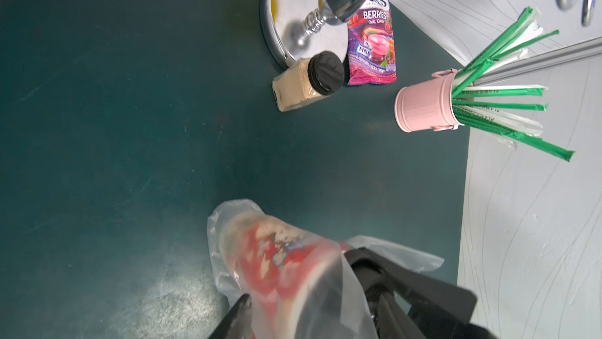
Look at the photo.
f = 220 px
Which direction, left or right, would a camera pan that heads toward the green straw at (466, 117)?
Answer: right
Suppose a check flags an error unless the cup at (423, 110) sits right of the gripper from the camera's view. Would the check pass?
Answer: yes
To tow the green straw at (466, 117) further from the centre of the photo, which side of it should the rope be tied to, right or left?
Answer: right
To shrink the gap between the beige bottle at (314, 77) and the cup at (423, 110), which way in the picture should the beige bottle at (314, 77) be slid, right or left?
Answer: right
